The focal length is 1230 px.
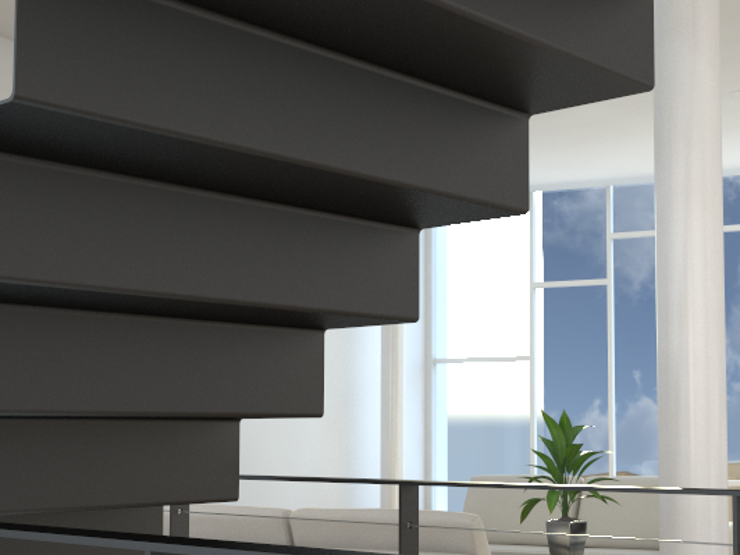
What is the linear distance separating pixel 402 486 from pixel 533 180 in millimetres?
5796

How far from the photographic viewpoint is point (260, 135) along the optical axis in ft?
5.38

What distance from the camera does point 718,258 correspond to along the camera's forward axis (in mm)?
2597

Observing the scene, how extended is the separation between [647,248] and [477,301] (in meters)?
1.24

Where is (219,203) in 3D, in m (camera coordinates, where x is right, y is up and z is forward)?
(-0.22, 0.11, 1.90)

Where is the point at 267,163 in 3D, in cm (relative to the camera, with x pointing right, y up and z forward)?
(-14, 15, 169)

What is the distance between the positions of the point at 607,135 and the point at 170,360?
494cm

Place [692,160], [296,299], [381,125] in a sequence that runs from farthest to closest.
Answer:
[692,160] > [296,299] > [381,125]

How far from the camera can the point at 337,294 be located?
2058 millimetres

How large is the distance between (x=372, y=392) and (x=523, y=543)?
196cm

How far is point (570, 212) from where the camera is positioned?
8.18 metres

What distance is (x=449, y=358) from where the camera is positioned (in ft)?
27.7

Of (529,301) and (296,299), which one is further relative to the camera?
(529,301)

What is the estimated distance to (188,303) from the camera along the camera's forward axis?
6.23 feet

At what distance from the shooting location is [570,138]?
6762 millimetres

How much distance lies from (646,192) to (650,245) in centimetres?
35

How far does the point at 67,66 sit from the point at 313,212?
65 cm

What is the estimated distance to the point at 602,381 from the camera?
26.1 ft

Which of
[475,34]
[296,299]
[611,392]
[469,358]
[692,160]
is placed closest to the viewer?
[475,34]

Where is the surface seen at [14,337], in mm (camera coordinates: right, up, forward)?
(-529, -91, 1914)

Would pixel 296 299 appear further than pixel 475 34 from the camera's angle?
Yes

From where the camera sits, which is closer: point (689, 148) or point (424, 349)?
point (689, 148)

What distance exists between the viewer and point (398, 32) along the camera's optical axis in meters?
1.65
